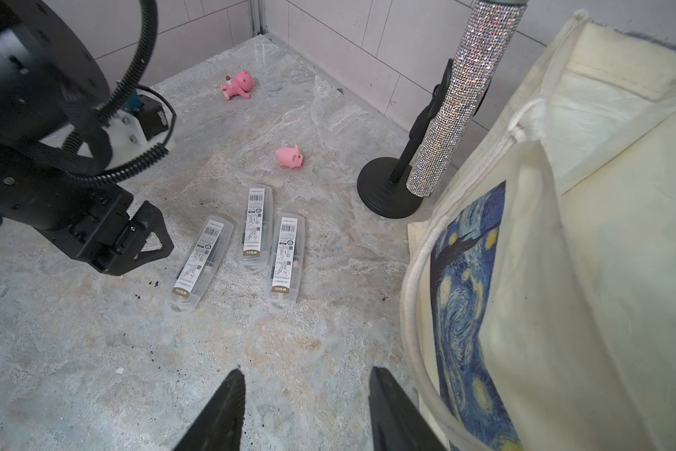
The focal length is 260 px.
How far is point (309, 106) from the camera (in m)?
0.566
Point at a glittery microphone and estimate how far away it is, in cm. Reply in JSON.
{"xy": [499, 9], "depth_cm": 21.2}
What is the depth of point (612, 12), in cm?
28.8
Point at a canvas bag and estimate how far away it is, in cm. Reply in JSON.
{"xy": [591, 322], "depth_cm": 10.3}
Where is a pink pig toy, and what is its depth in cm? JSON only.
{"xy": [239, 85], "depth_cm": 55.1}
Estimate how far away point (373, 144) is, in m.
0.514
